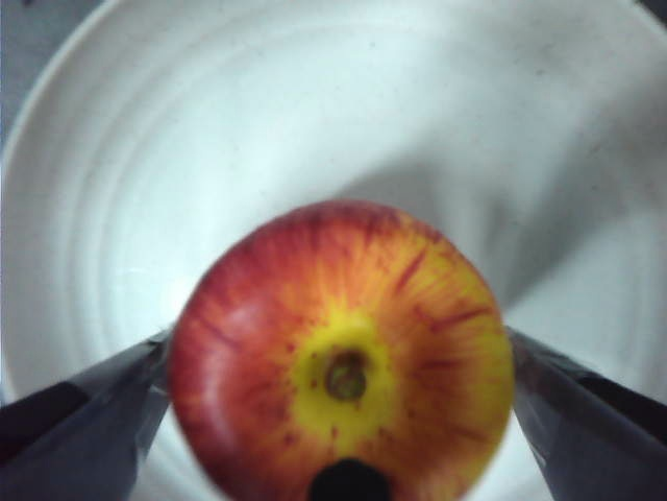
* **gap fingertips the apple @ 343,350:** 5.4 cm
